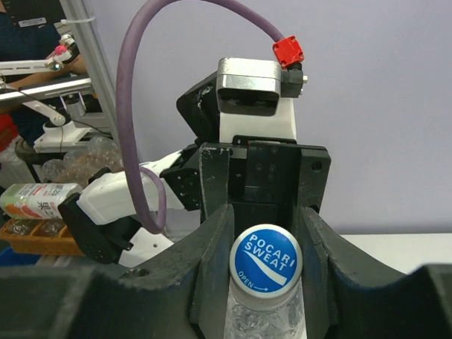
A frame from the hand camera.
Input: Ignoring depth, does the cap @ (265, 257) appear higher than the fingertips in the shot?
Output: no
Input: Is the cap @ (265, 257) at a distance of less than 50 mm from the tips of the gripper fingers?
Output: yes
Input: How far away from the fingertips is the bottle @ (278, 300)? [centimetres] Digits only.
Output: 4.1
